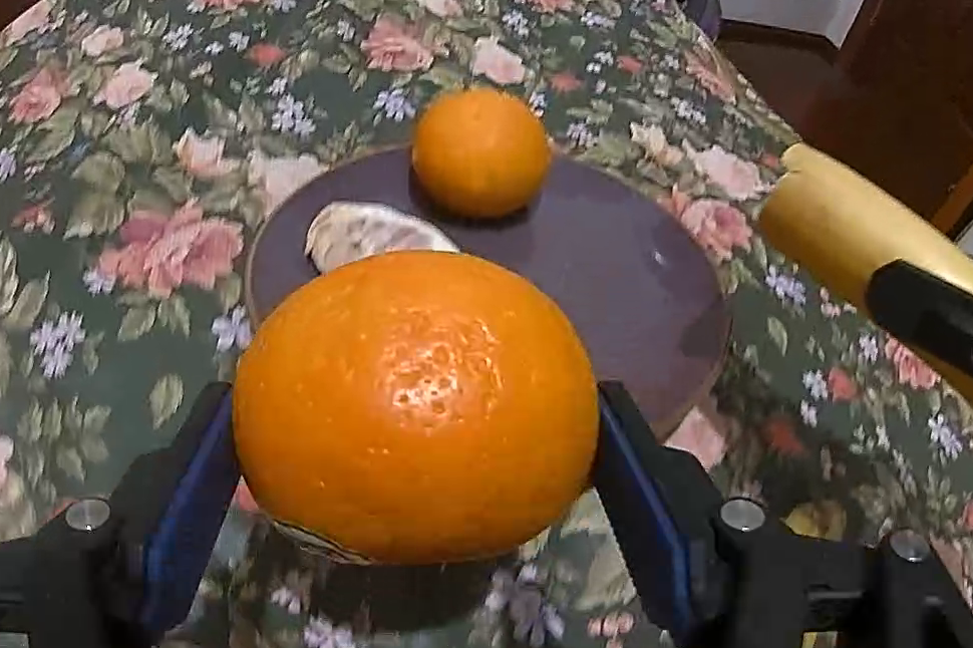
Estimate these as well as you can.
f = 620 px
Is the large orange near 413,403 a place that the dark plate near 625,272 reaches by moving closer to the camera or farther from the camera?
Closer.
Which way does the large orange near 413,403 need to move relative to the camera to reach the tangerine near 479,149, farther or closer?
Farther.
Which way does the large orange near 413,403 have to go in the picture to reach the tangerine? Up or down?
Up.
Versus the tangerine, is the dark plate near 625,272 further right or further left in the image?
Right.
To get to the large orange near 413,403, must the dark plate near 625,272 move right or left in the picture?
Left.
